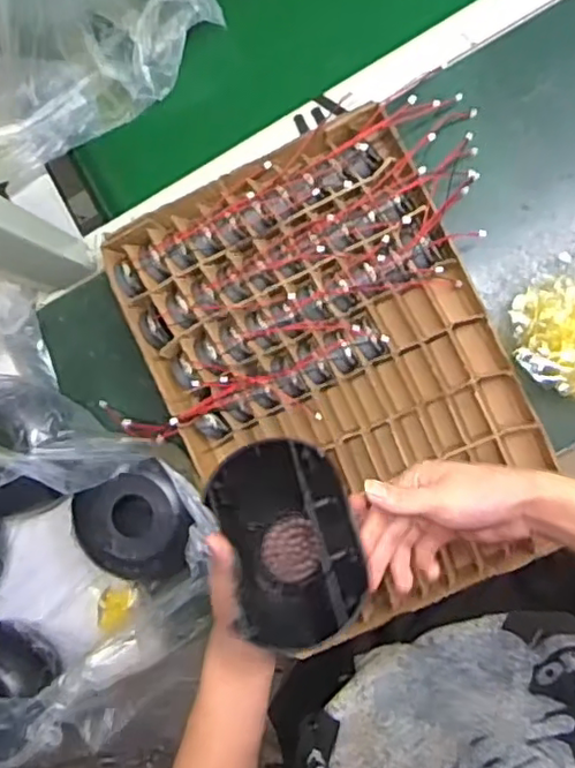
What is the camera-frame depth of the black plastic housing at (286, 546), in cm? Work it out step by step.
Edges: (256, 441), (314, 648)
Actual span parallel to the image plane ≈ 14.7 cm
Span in pixels = sqrt((314 - 256)^2 + (648 - 441)^2) = 215 px
Focal length ≈ 680 px
Depth = focal length * actual span / span in pixels = 680 * 14.7 / 215 = 46.5 cm
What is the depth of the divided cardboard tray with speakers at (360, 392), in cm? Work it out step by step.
Edges: (276, 148), (395, 618)
Actual span parallel to the image plane ≈ 47.9 cm
Span in pixels = sqrt((395 - 276)^2 + (618 - 148)^2) = 485 px
Depth = focal length * actual span / span in pixels = 680 * 47.9 / 485 = 67.2 cm
